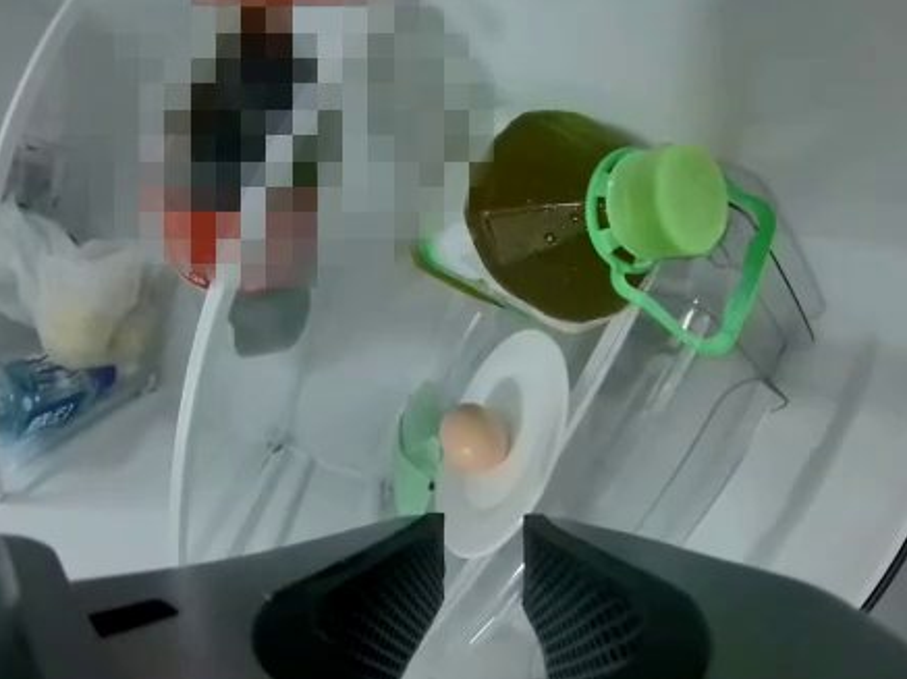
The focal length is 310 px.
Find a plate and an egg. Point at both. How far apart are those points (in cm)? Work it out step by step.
Plate: at (532, 393), depth ≈ 18.4 cm
Egg: at (474, 437), depth ≈ 18.3 cm
Difference in the image plane ≈ 4.3 cm
Depth difference = 18.4 - 18.3 = 0.1 cm
Total distance = sqrt(difference in the image plane^2 + depth difference^2) = sqrt(4.3^2 + 0.1^2) = 4.3 cm
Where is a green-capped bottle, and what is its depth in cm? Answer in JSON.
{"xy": [594, 221], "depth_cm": 8.7}
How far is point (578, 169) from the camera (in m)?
0.094
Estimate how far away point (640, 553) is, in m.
0.071
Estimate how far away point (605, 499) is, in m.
0.174
